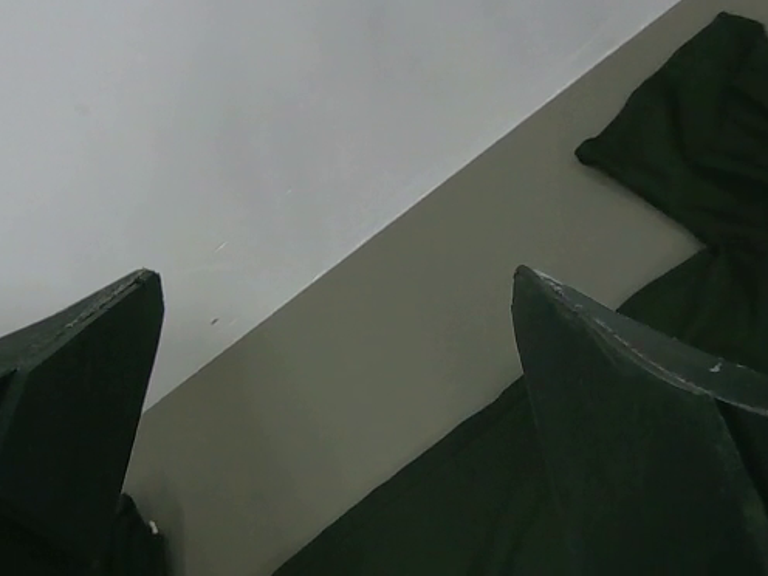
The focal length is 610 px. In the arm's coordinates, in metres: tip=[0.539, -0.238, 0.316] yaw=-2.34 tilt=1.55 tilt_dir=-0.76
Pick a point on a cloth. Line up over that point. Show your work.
Cloth: pixel (713, 141)
Going straight down, the gripper lands at: (599, 506)
Gap right in the picture ≈ 0.130 m
Gap up in the picture ≈ 0.207 m
Picture right, in the arm's axes = (cos(yaw), sin(yaw)) = (cos(-2.34), sin(-2.34)) = (-0.696, -0.718)
Picture up, in the arm's axes = (-sin(yaw), cos(yaw)) = (0.718, -0.696)
Move = gap right × picture right + gap up × picture up = 0.130 × (-0.696, -0.718) + 0.207 × (0.718, -0.696) = (0.058, -0.237) m
Target = tip + move = (0.539, -0.238) + (0.058, -0.237) = (0.597, -0.475) m
Distance to move = √(0.058² + (-0.237)²) = 0.244 m
Lined up before moving (within 0.02 m)? 0.244 ≥ 0.02, so no
